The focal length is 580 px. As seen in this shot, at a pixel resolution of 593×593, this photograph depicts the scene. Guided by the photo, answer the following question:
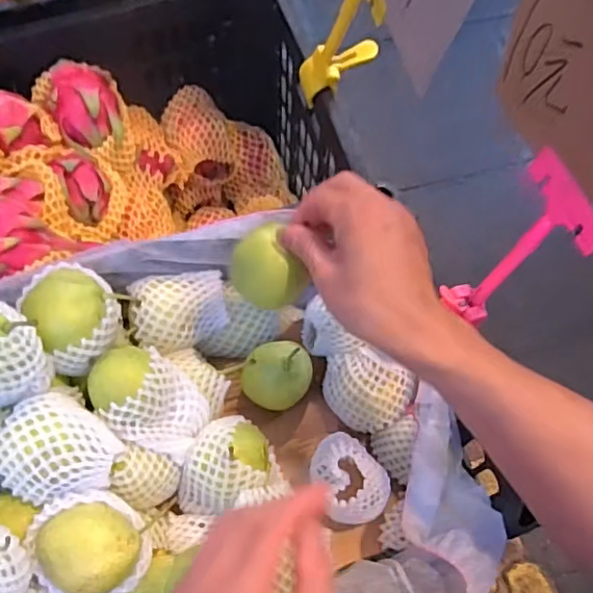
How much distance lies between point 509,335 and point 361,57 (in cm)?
44.0

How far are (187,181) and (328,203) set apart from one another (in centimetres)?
44.2

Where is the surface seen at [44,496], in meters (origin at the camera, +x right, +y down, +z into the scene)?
(-0.194, 0.156, 0.418)

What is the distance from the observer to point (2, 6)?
0.681 metres

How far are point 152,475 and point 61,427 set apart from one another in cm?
8.4

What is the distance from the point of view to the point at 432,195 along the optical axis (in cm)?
95.5

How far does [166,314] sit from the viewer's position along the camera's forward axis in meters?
0.515

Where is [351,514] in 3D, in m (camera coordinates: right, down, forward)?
(0.044, 0.180, 0.444)

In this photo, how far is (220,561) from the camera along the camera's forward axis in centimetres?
25.8

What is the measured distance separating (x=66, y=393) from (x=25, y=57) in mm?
427

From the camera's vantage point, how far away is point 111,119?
0.718 metres

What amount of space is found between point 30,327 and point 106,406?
81 millimetres

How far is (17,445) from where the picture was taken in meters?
0.412

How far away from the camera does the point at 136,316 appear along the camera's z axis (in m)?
0.521

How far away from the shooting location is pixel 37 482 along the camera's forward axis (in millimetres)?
413

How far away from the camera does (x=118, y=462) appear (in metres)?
0.449

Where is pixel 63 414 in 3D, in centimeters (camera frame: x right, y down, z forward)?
(-17.9, 9.5, 43.2)
